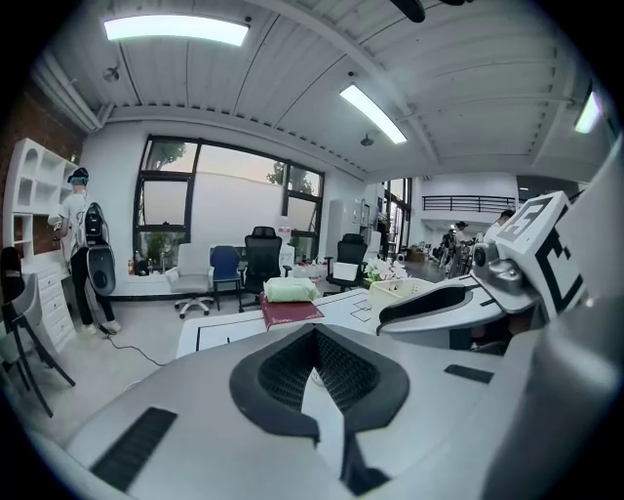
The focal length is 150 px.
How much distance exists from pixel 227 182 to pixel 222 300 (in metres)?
1.95

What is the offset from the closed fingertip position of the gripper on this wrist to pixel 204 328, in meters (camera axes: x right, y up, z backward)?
(-0.305, -0.157, -0.221)

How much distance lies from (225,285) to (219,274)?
0.31 meters

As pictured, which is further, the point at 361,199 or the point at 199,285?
the point at 361,199

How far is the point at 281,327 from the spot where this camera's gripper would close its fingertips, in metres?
0.29

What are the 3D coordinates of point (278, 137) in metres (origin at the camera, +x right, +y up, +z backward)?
(-0.578, 2.019, -2.162)

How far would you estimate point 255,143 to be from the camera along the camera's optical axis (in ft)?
7.00

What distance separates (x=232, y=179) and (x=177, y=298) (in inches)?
83.11

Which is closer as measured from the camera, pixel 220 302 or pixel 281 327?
pixel 281 327

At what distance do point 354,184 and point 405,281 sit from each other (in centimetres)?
362.3

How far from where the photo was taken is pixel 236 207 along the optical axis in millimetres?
2358

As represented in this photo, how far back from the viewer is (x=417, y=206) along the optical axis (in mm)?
4094

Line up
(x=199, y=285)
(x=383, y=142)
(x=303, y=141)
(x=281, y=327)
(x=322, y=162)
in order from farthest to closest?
(x=322, y=162)
(x=303, y=141)
(x=383, y=142)
(x=199, y=285)
(x=281, y=327)

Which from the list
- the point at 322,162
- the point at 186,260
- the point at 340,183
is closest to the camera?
the point at 186,260

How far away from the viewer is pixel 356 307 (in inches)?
22.28

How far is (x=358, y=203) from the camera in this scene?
9.993 ft

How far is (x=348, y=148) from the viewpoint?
8.512ft

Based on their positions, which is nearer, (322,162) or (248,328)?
(248,328)

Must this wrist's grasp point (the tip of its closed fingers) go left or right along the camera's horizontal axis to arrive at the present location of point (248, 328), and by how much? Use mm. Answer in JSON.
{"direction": "left", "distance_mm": 187}

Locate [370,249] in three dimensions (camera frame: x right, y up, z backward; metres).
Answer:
(1.367, 0.080, -3.325)

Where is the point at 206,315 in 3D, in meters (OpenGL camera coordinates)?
(-1.308, -0.783, -1.531)

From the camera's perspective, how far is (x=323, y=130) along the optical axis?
82.83 inches

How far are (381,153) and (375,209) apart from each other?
1.38m

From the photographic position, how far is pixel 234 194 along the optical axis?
230.5 centimetres

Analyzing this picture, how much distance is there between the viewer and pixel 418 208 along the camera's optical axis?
4086 mm

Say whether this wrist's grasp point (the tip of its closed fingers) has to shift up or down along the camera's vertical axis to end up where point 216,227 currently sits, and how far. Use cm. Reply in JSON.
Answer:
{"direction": "up", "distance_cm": 48.8}

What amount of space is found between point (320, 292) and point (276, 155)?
9.071 ft
